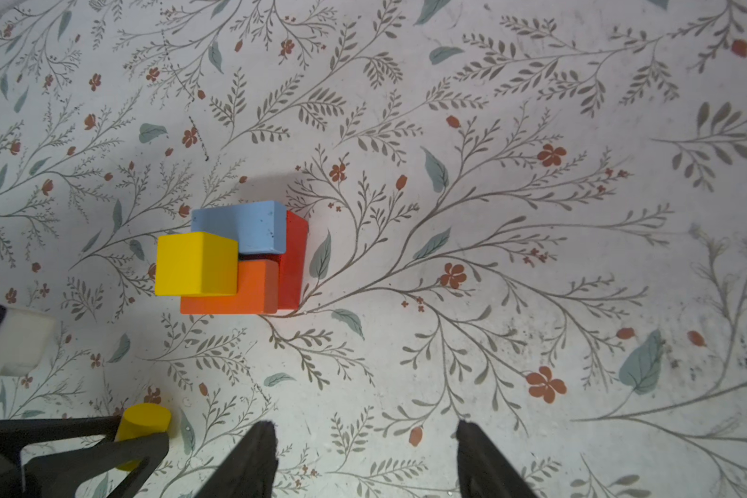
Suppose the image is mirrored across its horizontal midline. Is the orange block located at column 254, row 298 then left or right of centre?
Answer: left
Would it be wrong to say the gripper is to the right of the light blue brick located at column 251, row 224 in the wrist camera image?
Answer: no
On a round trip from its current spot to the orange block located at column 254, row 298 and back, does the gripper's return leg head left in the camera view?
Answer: no
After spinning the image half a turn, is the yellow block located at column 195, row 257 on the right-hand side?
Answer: yes
